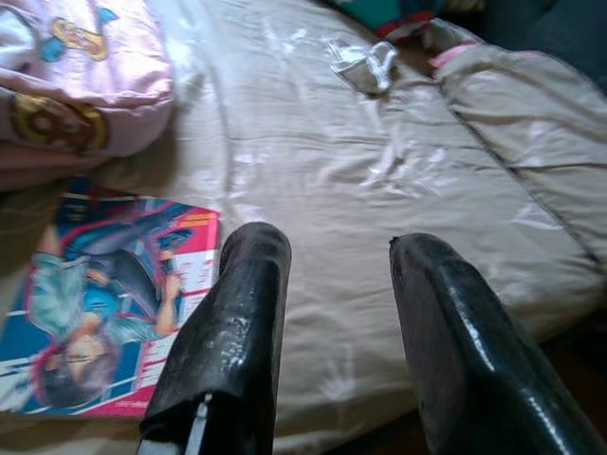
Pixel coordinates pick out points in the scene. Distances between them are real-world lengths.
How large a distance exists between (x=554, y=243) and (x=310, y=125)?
43.0 cm

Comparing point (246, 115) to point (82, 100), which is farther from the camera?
point (246, 115)

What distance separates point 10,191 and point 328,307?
28.3 cm

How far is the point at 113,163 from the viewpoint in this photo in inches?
14.04

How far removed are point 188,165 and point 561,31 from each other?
972 millimetres

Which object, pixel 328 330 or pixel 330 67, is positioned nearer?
pixel 328 330

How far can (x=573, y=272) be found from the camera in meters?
0.575

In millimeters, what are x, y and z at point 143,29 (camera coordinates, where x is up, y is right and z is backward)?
(236, -193, -462)

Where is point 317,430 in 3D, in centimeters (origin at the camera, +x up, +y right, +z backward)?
(-17.6, 1.4, -31.6)

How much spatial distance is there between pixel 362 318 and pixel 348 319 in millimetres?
17

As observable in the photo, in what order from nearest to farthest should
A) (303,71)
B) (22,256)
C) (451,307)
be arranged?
(451,307)
(22,256)
(303,71)

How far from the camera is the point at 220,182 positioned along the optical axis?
1.341ft

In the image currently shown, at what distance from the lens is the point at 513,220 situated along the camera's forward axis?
59.1cm

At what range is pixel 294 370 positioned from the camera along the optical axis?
1.032 feet

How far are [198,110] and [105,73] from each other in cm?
10.8

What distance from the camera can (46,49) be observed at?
1.253ft

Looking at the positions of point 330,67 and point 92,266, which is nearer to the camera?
point 92,266

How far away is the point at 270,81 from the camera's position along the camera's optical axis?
1.904 ft

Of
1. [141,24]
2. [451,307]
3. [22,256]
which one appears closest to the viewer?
[451,307]

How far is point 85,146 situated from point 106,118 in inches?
1.14

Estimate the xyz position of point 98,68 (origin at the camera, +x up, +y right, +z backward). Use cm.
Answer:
(16.3, -21.5, -39.9)

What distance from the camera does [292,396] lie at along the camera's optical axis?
0.304m

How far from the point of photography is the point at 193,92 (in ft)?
1.579
